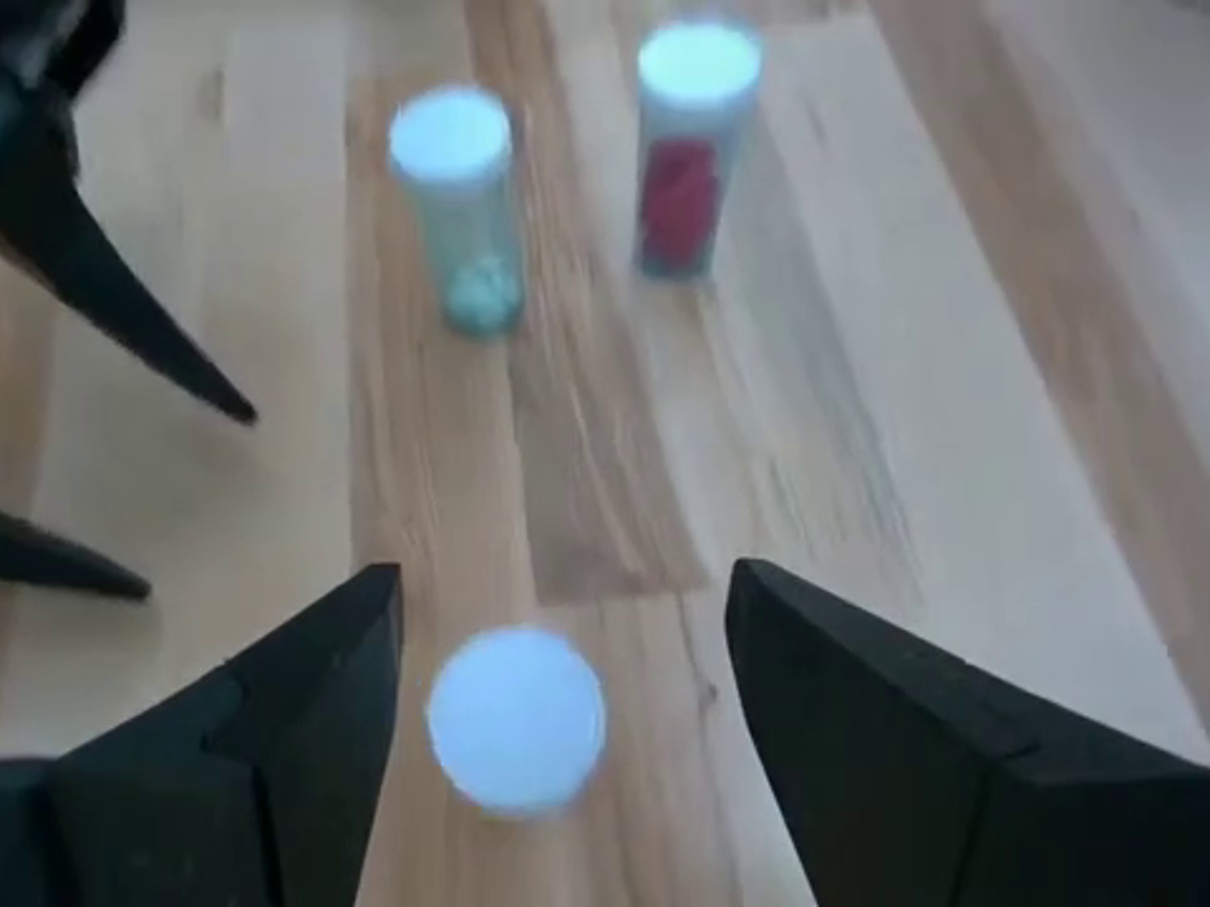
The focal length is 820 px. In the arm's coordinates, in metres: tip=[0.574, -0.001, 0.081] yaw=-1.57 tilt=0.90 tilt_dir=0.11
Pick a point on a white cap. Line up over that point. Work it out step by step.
White cap: at (515, 719)
Going straight down, the gripper lands at: (576, 640)
Gap right in the picture ≈ -0.010 m
Gap up in the picture ≈ -0.011 m
Picture right, in the arm's axes = (cos(yaw), sin(yaw)) = (cos(-1.57), sin(-1.57)) = (0.001, -1.000)
Picture up, in the arm's axes = (-sin(yaw), cos(yaw)) = (1.000, 0.001)
Move = gap right · picture right + gap up · picture up = -0.010 · (0.001, -1.000) + (-0.011) · (1.000, 0.001) = (-0.011, 0.010) m
New position = tip + move = (0.574, -0.001) + (-0.011, 0.010) = (0.563, 0.009) m
Length of the move = √((-0.011)² + 0.010²) = 0.015 m
Already lined up (within 0.02 m)? 0.015 < 0.02, so yes
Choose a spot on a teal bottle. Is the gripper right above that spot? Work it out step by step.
Teal bottle: at (460, 207)
Going straight down, the gripper lands at: (576, 640)
Gap right in the picture ≈ -0.021 m
Gap up in the picture ≈ 0.100 m
Picture right, in the arm's axes = (cos(yaw), sin(yaw)) = (cos(-1.57), sin(-1.57)) = (0.001, -1.000)
Picture up, in the arm's axes = (-sin(yaw), cos(yaw)) = (1.000, 0.001)
Move = gap right · picture right + gap up · picture up = -0.021 · (0.001, -1.000) + 0.100 · (1.000, 0.001) = (0.100, 0.021) m
New position = tip + move = (0.574, -0.001) + (0.100, 0.021) = (0.674, 0.020) m
Length of the move = √(0.100² + 0.021²) = 0.102 m
Lined up (within 0.02 m)? 0.102 ≥ 0.02, so no
